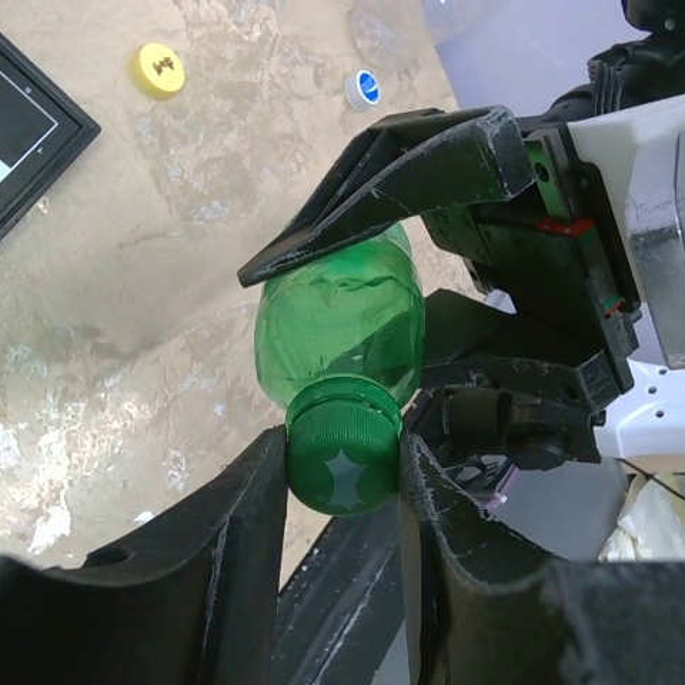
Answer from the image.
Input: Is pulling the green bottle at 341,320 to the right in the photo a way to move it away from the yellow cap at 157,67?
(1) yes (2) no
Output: (1) yes
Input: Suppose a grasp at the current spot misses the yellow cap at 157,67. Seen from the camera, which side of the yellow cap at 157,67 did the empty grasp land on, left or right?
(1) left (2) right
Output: (2) right
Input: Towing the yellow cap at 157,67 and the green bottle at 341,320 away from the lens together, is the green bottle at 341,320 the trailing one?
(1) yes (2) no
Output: (1) yes
